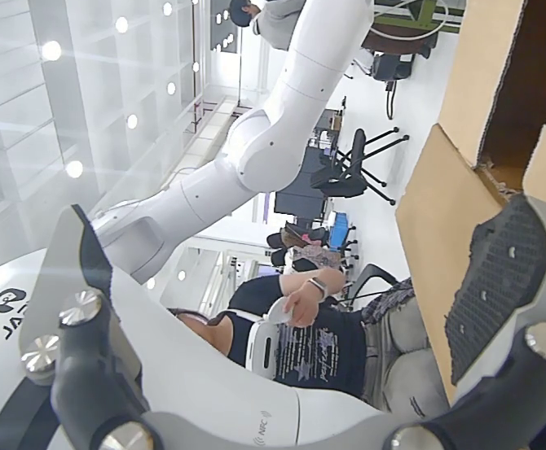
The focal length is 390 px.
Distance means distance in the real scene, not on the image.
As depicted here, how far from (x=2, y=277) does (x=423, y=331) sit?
35.99 inches

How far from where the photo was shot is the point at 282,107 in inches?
20.35

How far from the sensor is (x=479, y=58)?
29.2 centimetres

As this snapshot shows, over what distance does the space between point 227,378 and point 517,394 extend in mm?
460

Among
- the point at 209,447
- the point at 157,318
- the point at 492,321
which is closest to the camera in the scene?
the point at 209,447

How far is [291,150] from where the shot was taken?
1.787 ft

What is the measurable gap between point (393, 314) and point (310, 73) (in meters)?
0.82

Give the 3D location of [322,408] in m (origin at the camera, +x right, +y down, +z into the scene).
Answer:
(0.057, 0.225, 0.486)

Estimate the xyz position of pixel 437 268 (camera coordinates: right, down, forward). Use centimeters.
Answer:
(13.8, 3.9, 33.0)

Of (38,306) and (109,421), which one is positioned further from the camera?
(38,306)

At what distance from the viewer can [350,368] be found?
3.761 ft

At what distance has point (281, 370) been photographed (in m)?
1.11

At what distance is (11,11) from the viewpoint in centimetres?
396.6

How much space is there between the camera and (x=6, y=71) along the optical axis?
4103mm

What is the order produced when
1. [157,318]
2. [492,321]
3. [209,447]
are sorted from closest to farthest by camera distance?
[209,447] → [492,321] → [157,318]

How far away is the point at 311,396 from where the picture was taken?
1.665 ft

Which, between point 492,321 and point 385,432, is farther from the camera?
point 492,321

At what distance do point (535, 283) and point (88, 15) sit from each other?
6021 mm

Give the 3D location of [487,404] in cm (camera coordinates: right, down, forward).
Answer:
(3.5, 3.0, 6.4)

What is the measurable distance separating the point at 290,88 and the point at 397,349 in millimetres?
847

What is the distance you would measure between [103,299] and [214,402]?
40.7cm

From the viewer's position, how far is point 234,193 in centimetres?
58.9

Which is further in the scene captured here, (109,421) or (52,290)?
(52,290)
